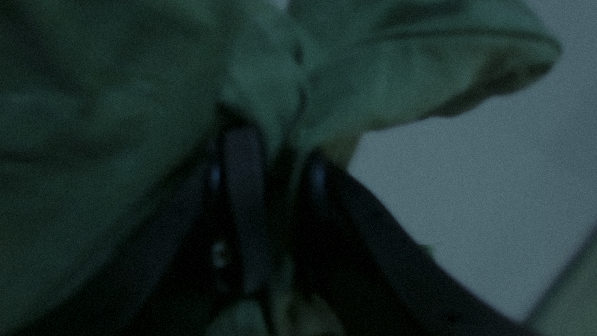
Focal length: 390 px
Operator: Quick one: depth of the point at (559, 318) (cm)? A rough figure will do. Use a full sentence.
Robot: In camera coordinates, the point at (559, 318) has a depth of 45 centimeters.
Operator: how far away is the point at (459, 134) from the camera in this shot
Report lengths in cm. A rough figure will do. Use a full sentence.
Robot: In this image, the depth of the point at (459, 134) is roughly 32 centimeters.
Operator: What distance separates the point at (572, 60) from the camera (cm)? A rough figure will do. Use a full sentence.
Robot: Along the camera's viewing axis, the point at (572, 60) is 37 centimeters out.
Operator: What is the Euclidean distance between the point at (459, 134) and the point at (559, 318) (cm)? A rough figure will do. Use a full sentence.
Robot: A string stretched from the point at (459, 134) to the point at (559, 318) would measure 29 centimeters.
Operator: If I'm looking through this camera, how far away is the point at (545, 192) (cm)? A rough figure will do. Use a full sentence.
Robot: Along the camera's viewing axis, the point at (545, 192) is 40 centimeters out.
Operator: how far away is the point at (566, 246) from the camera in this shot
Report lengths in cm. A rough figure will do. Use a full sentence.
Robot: From where the picture was taken, the point at (566, 246) is about 45 centimeters away.
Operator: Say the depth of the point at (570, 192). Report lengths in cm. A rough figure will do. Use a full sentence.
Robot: The point at (570, 192) is at a depth of 43 centimeters.
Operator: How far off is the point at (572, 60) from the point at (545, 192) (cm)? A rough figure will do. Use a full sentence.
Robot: The segment joining the point at (545, 192) and the point at (572, 60) has a length of 13 centimeters.
